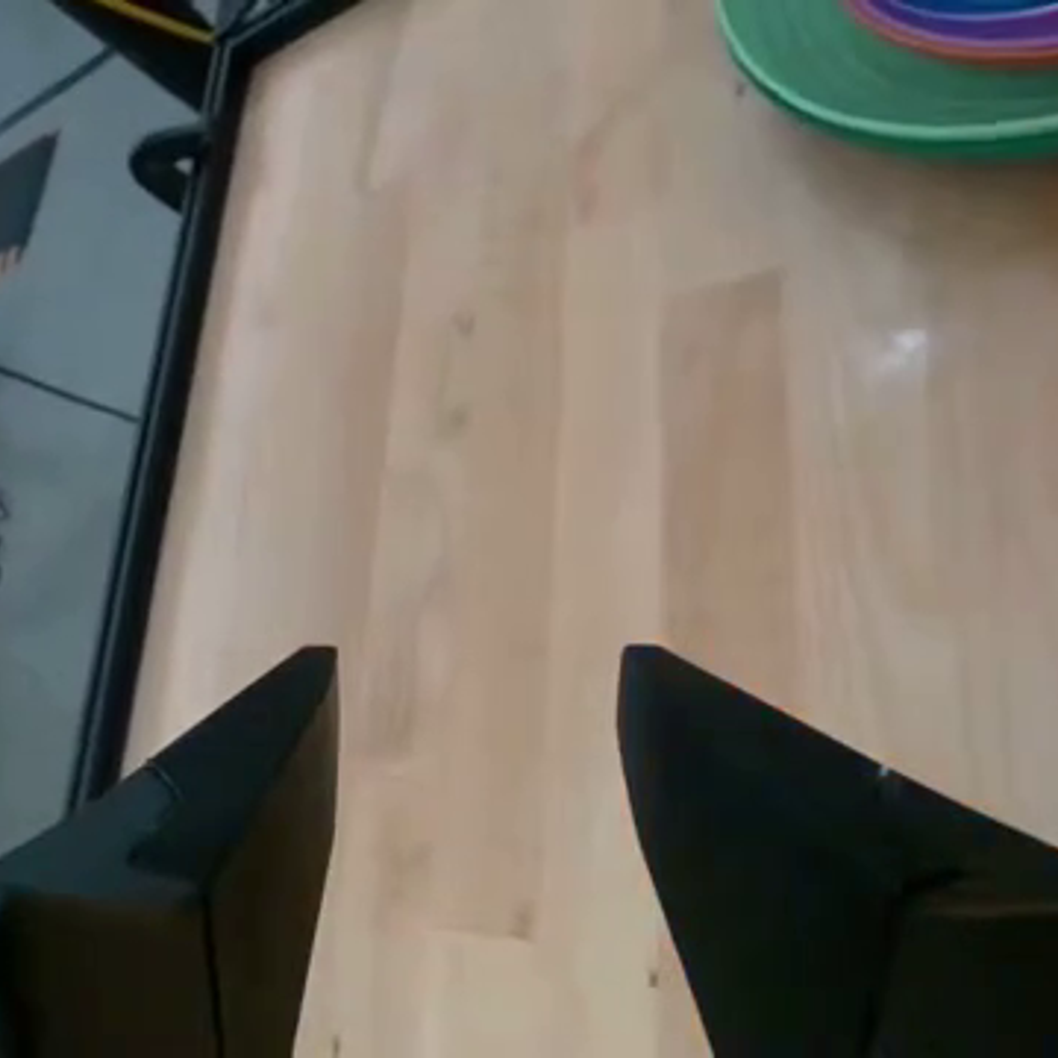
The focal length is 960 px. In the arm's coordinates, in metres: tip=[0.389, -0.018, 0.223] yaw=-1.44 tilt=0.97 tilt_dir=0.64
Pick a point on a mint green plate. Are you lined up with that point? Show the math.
Mint green plate: pixel (903, 101)
Going straight down, the gripper lands at: (883, 886)
Error right in the image ≈ 0.065 m
Error up in the image ≈ 0.235 m
Image right, in the arm's axes = (cos(yaw), sin(yaw)) = (cos(-1.44), sin(-1.44)) = (0.130, -0.991)
Image up, in the arm's axes = (-sin(yaw), cos(yaw)) = (0.991, 0.130)
Move = error right * image right + error up * image up = 0.065 * (0.130, -0.991) + 0.235 * (0.991, 0.130) = (0.241, -0.034) m
Goal = tip + move = (0.389, -0.018) + (0.241, -0.034) = (0.630, -0.052) m
Length of the move = sqrt(0.241^2 + (-0.034)^2) = 0.243 m
Lined up (within 0.02 m)? 0.243 >= 0.02, so no
